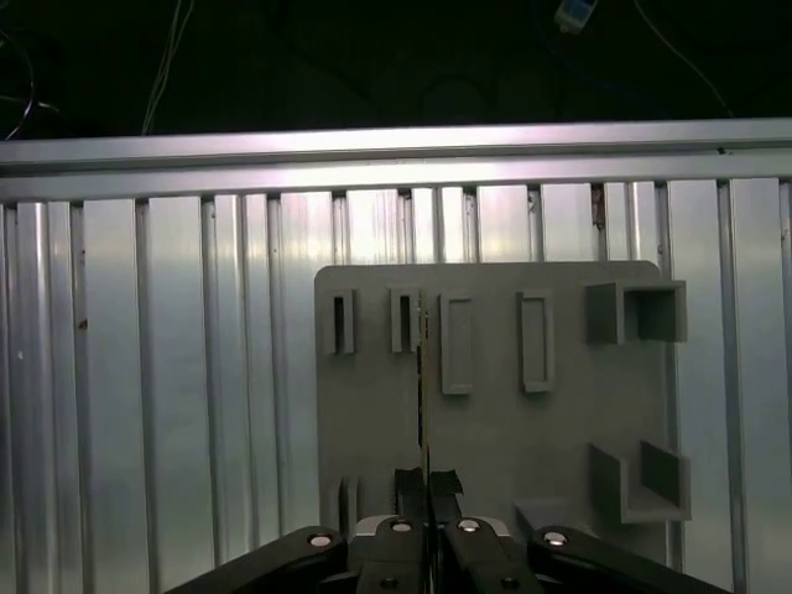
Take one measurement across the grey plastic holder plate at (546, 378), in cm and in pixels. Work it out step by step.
Physical size ≈ 20.7 cm
Edge pixels: (318, 415), (664, 410)
Size in pixels = √((664 − 318)² + (415 − 410)²) = 346 px
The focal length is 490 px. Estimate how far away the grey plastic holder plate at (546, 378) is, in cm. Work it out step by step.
Depth = focal length × physical size / size in pixels = 490 × 20.7 / 346 = 29.3 cm
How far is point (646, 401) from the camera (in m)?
0.292
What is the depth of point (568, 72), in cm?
113.3
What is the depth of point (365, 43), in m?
1.124
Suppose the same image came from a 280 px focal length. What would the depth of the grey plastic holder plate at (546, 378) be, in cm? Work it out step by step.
Depth = focal length × physical size / size in pixels = 280 × 20.7 / 346 = 16.8 cm
